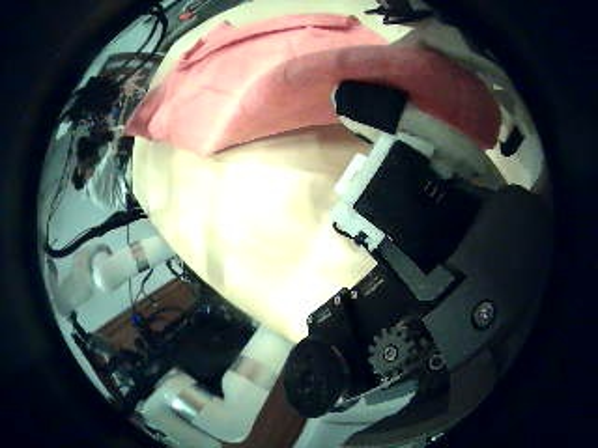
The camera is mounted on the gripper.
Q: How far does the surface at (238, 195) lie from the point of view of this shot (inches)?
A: 7.4 inches
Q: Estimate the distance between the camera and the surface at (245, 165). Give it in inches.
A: 6.7 inches
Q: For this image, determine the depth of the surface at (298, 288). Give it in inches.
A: 7.7 inches
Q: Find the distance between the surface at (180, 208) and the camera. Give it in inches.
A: 10.1 inches
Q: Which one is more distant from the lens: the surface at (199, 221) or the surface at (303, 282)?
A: the surface at (199, 221)
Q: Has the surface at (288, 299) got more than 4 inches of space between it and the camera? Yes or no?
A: yes
